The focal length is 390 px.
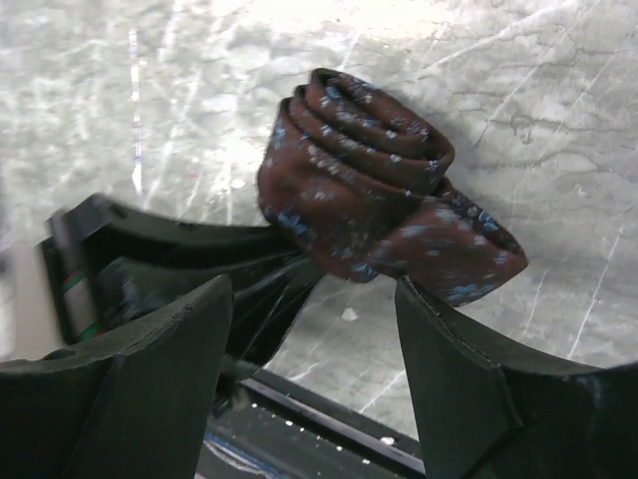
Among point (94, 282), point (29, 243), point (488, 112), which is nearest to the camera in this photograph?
point (94, 282)

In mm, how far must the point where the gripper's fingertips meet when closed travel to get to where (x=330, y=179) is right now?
44

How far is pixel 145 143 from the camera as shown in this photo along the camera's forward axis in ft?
0.870

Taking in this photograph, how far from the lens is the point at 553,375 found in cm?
4.7

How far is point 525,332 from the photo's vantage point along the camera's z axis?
200 mm

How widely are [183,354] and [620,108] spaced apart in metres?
0.183

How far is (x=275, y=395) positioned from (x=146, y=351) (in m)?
0.234

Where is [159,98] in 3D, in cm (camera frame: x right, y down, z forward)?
(-10.7, -8.8, 24.8)

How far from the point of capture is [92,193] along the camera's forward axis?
0.306 m

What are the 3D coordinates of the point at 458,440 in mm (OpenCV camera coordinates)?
(27, 41, 79)

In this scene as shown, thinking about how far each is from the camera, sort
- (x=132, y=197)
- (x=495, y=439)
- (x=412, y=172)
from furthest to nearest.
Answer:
(x=132, y=197)
(x=412, y=172)
(x=495, y=439)

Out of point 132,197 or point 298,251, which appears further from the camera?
point 132,197

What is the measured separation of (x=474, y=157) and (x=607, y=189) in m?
0.057

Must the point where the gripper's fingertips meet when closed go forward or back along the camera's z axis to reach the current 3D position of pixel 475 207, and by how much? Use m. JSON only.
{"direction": "forward", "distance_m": 0.027}

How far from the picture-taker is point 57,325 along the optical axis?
0.430ft

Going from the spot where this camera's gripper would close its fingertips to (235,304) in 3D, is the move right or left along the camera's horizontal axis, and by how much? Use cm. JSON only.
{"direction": "left", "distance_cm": 3.4}

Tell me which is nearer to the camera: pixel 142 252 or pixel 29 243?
pixel 142 252

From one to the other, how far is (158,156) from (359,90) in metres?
0.161

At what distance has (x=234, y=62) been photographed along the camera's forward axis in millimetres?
219

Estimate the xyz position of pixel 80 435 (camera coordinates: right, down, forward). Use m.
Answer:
(-0.039, 0.031, 0.062)

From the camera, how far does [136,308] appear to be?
12.6 cm

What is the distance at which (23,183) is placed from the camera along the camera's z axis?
339 mm

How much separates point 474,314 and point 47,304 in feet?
0.630

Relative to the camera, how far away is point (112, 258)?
0.496ft

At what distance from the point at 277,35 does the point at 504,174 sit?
134 mm

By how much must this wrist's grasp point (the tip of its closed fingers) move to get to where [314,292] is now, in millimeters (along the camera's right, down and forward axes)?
(-2, 16, 98)

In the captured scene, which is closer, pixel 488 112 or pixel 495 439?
pixel 495 439
